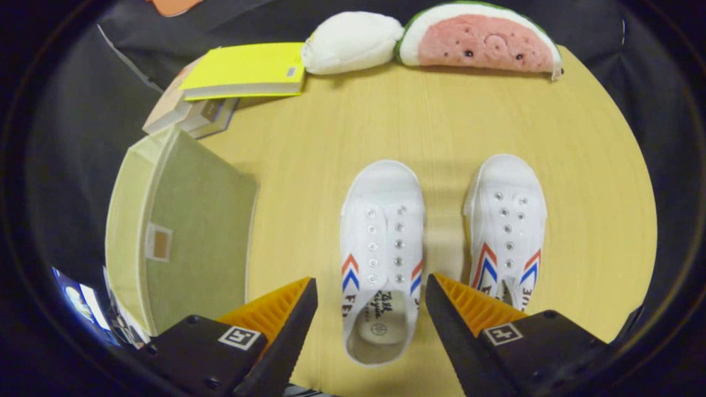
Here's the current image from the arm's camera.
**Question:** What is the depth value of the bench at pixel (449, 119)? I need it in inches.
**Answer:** The camera is 10.6 inches from the bench at pixel (449, 119).

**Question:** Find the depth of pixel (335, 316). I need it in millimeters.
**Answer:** It's about 212 millimeters away.

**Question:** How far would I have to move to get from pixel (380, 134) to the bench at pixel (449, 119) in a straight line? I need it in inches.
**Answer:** ~3.9 inches

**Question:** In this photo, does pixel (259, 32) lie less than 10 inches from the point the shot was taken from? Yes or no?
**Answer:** No.

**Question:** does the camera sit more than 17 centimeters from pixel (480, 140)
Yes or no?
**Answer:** Yes.

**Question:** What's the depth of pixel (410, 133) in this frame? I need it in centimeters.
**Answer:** Pixel (410, 133) sits about 27.7 centimeters away.

